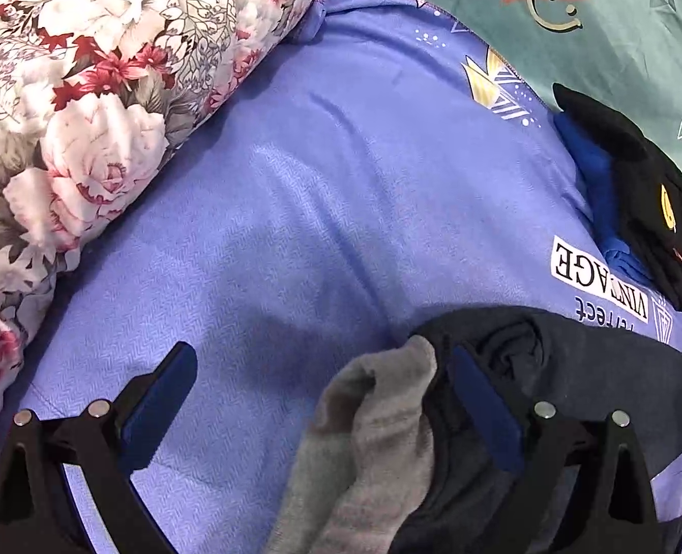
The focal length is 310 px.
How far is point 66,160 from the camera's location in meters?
0.086

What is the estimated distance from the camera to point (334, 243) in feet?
0.553

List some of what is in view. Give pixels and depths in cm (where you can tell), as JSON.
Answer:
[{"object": "floral quilt", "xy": [67, 110]}, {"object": "purple sheet", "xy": [301, 217], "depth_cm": 17.0}, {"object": "grey ribbed waistband", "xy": [372, 441], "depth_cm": 11.2}]

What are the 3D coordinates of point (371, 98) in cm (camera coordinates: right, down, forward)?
(2.6, -14.3, 22.3)

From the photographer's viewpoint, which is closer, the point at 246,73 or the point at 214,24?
the point at 214,24

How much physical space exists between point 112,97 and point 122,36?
0.034 metres

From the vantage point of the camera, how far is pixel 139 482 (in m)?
0.100

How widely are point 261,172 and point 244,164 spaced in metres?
0.016

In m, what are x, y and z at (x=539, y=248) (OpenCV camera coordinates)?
(0.150, -0.019, 0.202)

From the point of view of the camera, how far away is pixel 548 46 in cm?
24.8

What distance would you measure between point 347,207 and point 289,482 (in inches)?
5.85

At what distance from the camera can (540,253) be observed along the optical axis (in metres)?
0.201

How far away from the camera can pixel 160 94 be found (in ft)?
0.391

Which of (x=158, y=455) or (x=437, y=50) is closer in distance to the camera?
(x=158, y=455)

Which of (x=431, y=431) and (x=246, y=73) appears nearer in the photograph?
(x=431, y=431)

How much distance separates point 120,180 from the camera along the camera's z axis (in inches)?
4.78

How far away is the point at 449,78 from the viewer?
0.808ft

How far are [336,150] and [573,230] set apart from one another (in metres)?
0.213
